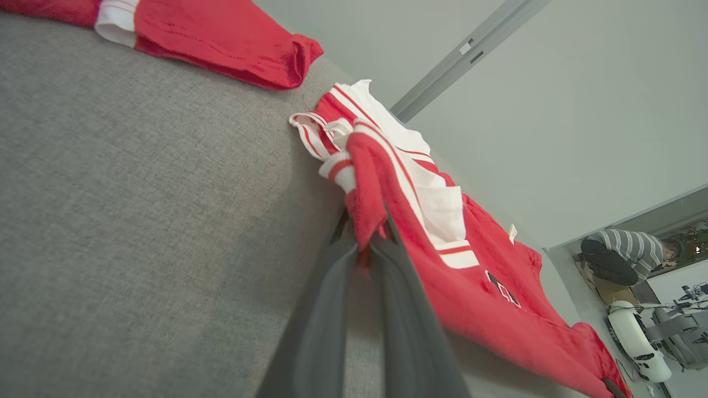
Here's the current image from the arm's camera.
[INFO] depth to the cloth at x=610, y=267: 2.2 m
